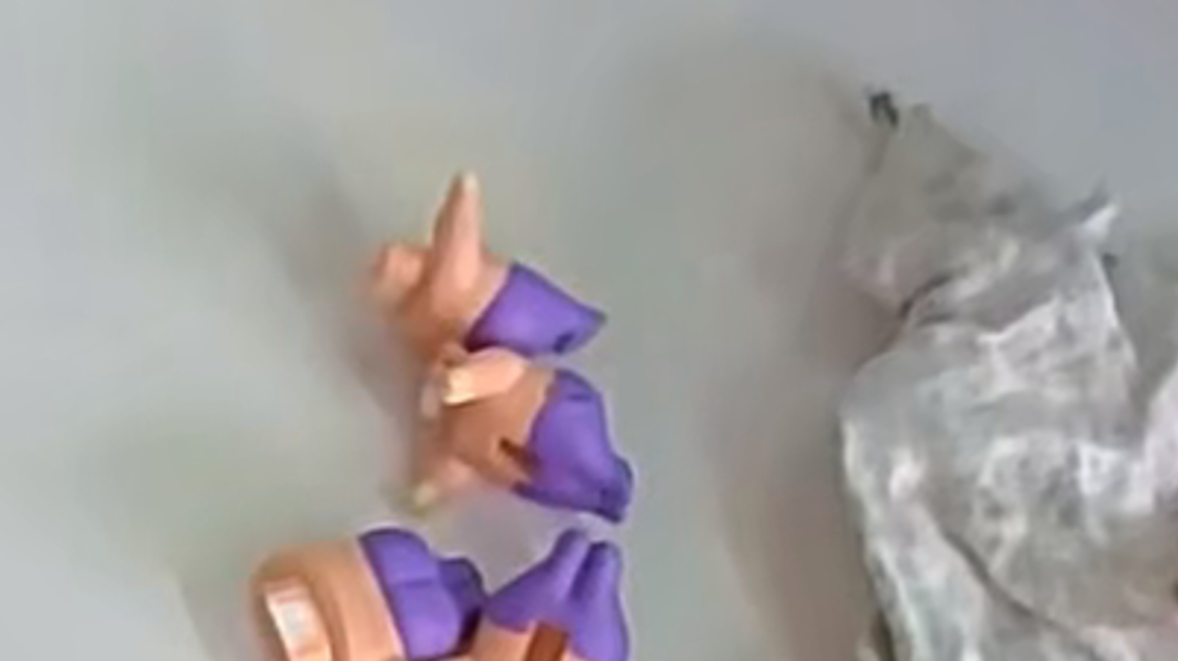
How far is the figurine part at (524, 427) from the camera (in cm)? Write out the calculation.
Endpoints: (417, 430), (630, 471)
Real size ≈ 2.9 cm
Size in pixels = sqrt((630 - 417)^2 + (471 - 430)^2) = 217 px
Focal length ≈ 2270 px
Depth = focal length * real size / size in pixels = 2270 * 2.9 / 217 = 30.3 cm
